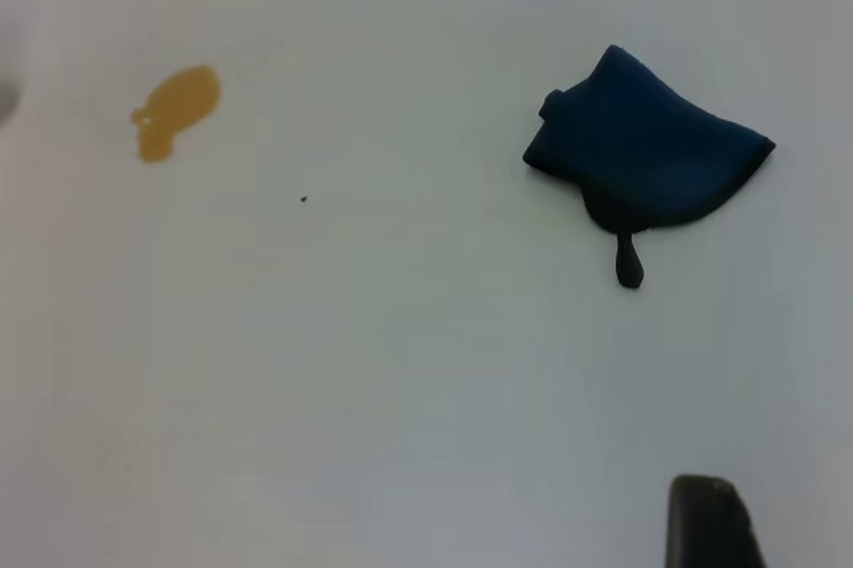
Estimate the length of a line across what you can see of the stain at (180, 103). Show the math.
Physical size ≈ 7.4 cm
Endpoints: (138, 147), (213, 71)
Size in the image = √((213 − 138)² + (147 − 71)²) = 107 px
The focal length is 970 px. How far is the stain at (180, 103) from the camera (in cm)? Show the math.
Distance = focal length × physical size / size in the image = 970 × 7.4 / 107 = 67.1 cm
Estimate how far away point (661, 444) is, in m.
0.499
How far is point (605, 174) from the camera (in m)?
0.574
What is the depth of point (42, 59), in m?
0.677
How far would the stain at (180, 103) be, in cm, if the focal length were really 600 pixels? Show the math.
Distance = focal length × physical size / size in the image = 600 × 7.4 / 107 = 41.5 cm
